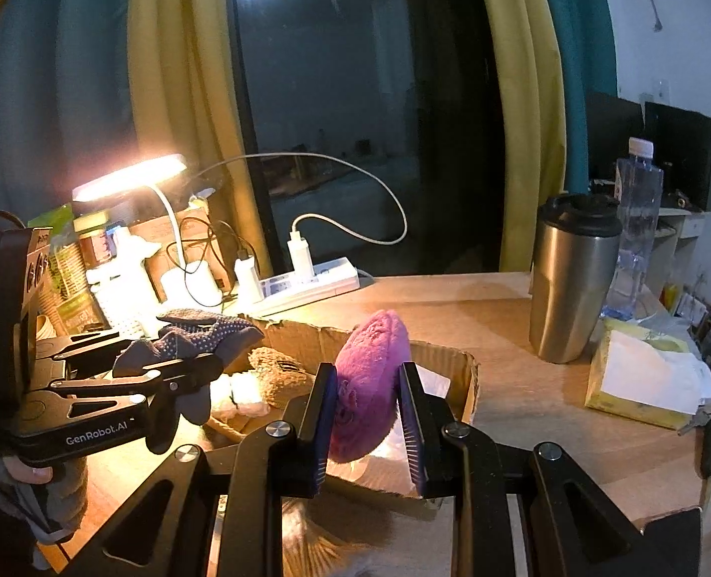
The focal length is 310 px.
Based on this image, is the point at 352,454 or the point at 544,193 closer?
the point at 352,454

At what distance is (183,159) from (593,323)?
47.2 cm

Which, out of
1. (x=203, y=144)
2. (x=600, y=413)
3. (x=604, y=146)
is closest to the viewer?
(x=600, y=413)

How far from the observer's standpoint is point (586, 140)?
63.5 cm

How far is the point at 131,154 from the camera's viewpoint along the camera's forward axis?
19.59 inches

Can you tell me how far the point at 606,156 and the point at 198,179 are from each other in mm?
1451

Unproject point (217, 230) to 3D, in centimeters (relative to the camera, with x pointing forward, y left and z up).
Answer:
(49.3, 24.2, 10.0)

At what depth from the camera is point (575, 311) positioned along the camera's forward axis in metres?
0.235

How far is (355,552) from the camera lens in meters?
0.158

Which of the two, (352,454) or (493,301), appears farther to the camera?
(493,301)

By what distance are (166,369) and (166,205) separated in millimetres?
357

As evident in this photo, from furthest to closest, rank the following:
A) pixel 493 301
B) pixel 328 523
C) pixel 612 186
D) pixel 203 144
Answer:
pixel 612 186, pixel 203 144, pixel 493 301, pixel 328 523

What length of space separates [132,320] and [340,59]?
2.604ft

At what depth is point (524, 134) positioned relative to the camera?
0.635 m

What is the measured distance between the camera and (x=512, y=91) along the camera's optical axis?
0.588 meters

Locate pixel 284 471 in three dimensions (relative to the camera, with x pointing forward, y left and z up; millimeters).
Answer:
(67, 19, -47)

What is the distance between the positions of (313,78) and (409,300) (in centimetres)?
64.6

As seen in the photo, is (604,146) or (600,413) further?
(604,146)

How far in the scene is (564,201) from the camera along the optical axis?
23.4 cm

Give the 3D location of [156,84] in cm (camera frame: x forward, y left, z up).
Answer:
(40.0, 38.6, 39.2)

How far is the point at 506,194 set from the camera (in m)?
0.744

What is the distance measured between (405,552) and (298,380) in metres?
0.185

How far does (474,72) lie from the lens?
695 millimetres
